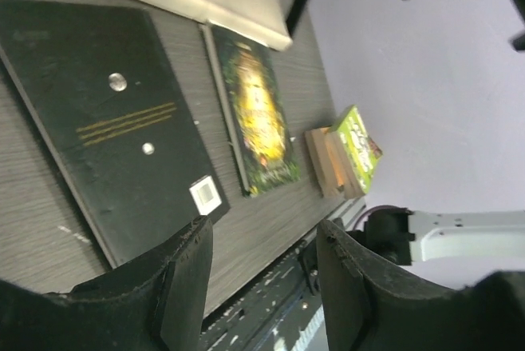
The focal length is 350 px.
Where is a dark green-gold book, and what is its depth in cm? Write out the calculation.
Location: (244, 74)
Edge pixels: (233, 31), (272, 188)
Apparent size = sqrt((272 - 233)^2 + (188 - 31)^2) = 162 px
Actual size ≈ 21.6 cm
Depth = focal length * actual size / apparent size = 350 * 21.6 / 162 = 46.7 cm
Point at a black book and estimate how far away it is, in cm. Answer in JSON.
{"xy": [81, 53], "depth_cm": 25.7}
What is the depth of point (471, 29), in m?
0.67
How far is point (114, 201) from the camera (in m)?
0.26
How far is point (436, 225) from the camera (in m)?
0.49
